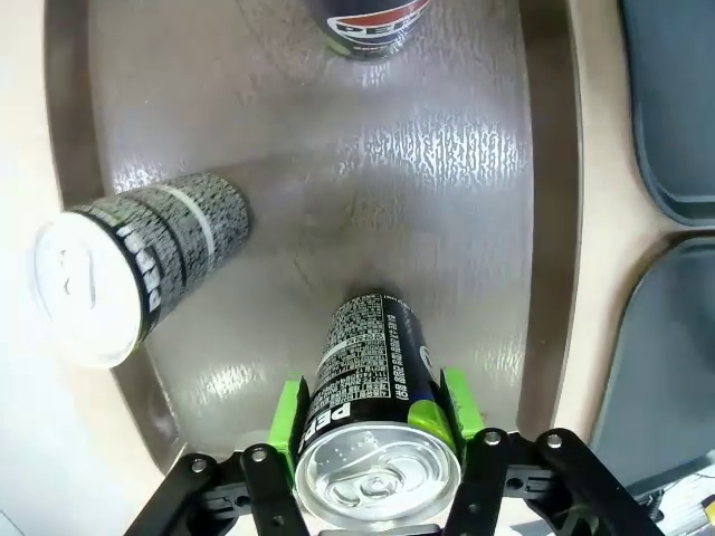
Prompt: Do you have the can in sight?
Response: yes

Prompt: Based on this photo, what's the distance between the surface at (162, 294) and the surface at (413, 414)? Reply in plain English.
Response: Close to 0.085 meters.

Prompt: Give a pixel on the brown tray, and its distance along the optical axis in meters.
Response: (447, 168), 0.203 meters

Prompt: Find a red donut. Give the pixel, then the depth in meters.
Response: This image doesn't seem to have a red donut in it.

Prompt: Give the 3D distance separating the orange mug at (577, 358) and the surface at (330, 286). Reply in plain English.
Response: I can't tell, because I don't see any orange mug.

